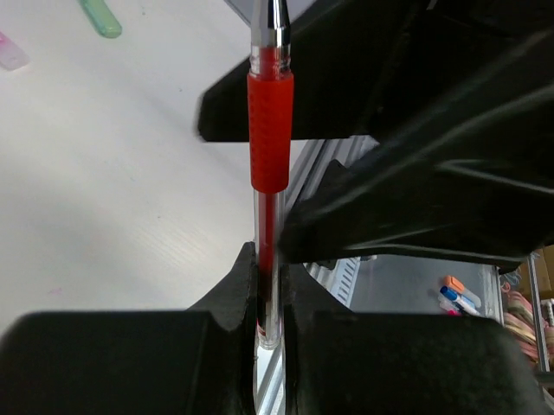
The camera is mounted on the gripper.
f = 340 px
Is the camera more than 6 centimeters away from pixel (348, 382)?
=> no
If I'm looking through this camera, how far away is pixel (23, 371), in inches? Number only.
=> 1.2
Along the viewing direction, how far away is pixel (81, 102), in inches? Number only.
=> 13.7
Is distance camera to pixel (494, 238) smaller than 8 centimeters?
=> no
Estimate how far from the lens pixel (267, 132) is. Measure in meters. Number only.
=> 0.080
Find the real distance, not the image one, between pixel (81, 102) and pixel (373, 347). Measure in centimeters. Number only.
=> 40.3
